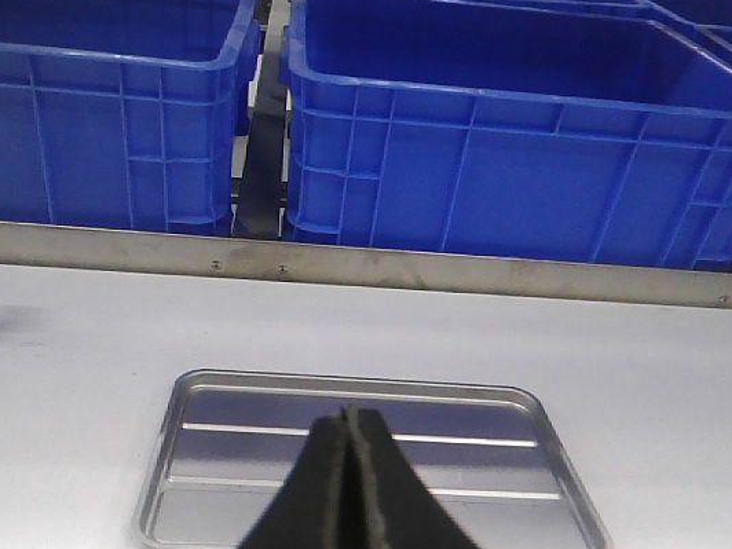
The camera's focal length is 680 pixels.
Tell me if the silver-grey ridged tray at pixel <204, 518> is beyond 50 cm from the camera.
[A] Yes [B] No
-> B
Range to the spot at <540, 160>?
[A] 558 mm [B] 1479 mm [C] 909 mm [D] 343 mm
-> A
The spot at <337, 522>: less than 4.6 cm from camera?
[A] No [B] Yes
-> A
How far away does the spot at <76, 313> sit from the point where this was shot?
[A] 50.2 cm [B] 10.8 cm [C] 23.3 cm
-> A
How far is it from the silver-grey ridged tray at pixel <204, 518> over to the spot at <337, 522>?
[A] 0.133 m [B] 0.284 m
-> B
